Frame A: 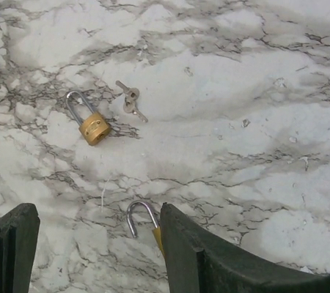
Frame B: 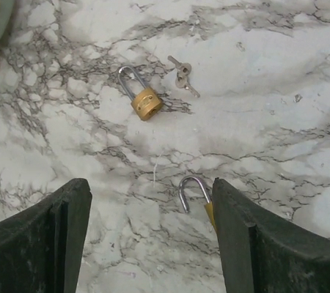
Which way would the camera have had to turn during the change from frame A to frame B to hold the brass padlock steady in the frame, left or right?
right
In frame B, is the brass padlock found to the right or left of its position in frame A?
right
